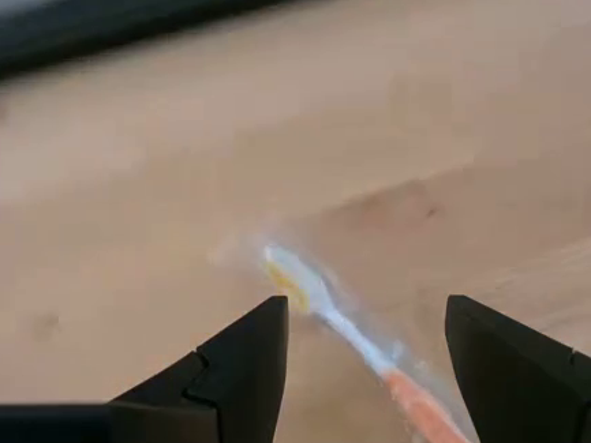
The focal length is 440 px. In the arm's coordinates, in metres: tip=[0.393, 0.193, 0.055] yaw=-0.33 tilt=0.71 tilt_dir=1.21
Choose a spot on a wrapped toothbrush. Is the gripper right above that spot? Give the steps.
Wrapped toothbrush: at (354, 345)
Where the gripper would land: (347, 341)
Gap right in the picture ~ 0.003 m
Gap up in the picture ~ -0.001 m
Picture right, in the arm's axes = (cos(yaw), sin(yaw)) = (cos(-0.33), sin(-0.33)) = (0.946, -0.324)
Picture up, in the arm's axes = (-sin(yaw), cos(yaw)) = (0.324, 0.946)
Move = gap right * picture right + gap up * picture up = 0.003 * (0.946, -0.324) + (-0.001) * (0.324, 0.946) = (0.003, -0.002) m
Goal = tip + move = (0.393, 0.193) + (0.003, -0.002) = (0.396, 0.191) m
Length of the move = sqrt(0.003**2 + (-0.002)**2) = 0.004 m
Lined up (within 0.02 m)? 0.004 < 0.02, so yes
